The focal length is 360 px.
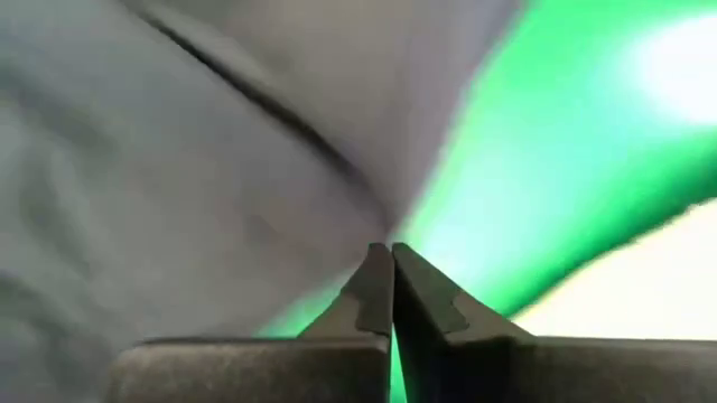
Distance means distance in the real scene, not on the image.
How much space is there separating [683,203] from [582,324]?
0.10 m

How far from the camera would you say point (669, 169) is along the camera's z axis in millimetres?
201

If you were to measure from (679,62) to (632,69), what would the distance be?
0.103 ft

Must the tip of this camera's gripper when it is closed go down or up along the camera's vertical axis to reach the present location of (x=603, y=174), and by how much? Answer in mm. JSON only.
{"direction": "up", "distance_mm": 33}

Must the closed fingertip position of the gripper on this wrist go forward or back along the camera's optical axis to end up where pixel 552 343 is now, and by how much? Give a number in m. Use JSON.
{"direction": "back", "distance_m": 0.074}

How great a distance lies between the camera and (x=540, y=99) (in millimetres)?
178

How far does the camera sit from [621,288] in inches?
6.97

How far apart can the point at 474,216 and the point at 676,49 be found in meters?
0.15

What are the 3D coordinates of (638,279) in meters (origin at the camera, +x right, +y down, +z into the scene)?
(0.140, 0.039, 0.178)

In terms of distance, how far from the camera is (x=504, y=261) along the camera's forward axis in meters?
0.18

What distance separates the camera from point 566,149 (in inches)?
7.28

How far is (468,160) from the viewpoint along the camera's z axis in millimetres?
174

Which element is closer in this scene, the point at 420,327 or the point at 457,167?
the point at 420,327

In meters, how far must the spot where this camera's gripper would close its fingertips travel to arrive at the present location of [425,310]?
0.04

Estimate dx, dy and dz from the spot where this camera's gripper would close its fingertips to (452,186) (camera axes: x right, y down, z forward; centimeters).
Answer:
(3.5, -2.6, 6.5)

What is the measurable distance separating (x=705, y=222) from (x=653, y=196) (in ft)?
0.08

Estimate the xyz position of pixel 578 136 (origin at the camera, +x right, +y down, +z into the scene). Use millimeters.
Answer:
(115, -34, 186)

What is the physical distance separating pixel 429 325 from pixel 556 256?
15.5 centimetres

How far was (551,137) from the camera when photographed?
0.597 ft

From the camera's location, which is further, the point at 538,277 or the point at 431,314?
the point at 538,277

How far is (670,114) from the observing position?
0.647 ft

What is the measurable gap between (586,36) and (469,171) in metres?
0.09

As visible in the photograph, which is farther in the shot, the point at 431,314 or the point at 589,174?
the point at 589,174

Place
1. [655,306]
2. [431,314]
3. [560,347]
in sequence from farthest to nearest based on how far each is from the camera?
[655,306] → [431,314] → [560,347]

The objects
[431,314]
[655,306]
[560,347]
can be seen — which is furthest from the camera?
[655,306]

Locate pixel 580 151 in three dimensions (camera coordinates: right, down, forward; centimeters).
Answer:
(11.7, -2.6, 18.7)

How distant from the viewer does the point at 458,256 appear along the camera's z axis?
17.8cm
